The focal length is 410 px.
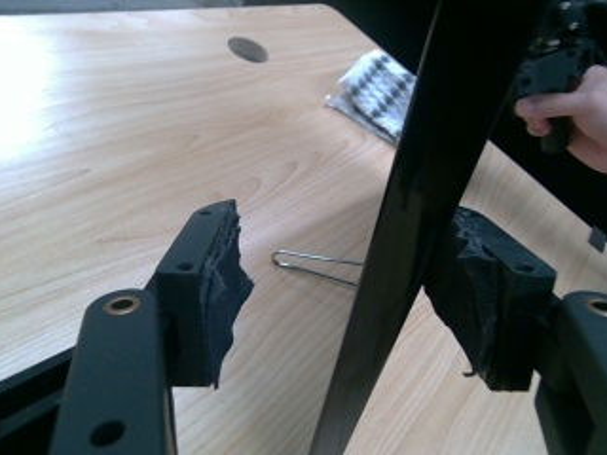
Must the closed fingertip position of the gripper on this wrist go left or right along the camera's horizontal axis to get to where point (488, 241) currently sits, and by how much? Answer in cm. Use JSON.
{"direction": "right", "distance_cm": 3.1}

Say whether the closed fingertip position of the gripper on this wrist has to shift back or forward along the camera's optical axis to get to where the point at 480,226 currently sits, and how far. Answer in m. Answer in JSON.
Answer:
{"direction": "back", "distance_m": 0.020}

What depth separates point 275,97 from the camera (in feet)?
1.430

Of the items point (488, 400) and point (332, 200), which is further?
point (332, 200)

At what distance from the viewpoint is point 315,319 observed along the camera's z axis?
0.288 metres

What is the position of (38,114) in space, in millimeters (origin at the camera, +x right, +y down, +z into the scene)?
(-196, -84, 298)

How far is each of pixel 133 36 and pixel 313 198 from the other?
0.244 m

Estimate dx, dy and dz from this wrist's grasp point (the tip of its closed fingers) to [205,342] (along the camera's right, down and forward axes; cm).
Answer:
(-2.5, 2.0, -3.5)

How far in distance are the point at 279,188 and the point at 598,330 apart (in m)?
0.301

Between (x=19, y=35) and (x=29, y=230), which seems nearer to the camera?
(x=29, y=230)

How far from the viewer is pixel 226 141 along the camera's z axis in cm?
36.3

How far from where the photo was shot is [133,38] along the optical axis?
40.0 centimetres

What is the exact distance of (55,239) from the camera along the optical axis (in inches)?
9.71

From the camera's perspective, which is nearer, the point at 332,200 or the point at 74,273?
the point at 74,273

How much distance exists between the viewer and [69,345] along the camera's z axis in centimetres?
21.5

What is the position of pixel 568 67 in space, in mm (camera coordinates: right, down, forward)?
(237, -144, 373)

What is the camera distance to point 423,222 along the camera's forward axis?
8.3cm

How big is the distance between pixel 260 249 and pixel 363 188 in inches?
5.50

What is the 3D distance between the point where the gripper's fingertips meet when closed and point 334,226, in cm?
24.1

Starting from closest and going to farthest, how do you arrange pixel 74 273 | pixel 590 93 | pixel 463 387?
pixel 74 273 < pixel 463 387 < pixel 590 93

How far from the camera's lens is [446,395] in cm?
29.3

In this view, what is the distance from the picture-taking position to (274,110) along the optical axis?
41.9 centimetres

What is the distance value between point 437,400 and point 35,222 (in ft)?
0.947

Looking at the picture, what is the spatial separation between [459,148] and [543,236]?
1.570ft

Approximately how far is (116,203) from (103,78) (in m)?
0.139

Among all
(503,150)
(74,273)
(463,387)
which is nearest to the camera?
(74,273)

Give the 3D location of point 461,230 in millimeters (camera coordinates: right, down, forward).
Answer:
(34, 1, 89)
